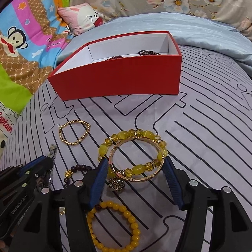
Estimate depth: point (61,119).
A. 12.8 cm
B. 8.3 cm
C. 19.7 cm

C

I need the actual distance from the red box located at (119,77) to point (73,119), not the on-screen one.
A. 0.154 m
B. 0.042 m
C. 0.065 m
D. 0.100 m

D

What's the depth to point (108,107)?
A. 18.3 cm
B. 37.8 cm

A

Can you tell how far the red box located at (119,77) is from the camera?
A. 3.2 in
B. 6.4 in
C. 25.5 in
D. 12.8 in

B

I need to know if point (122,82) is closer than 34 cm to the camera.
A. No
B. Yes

B

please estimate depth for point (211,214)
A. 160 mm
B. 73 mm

B

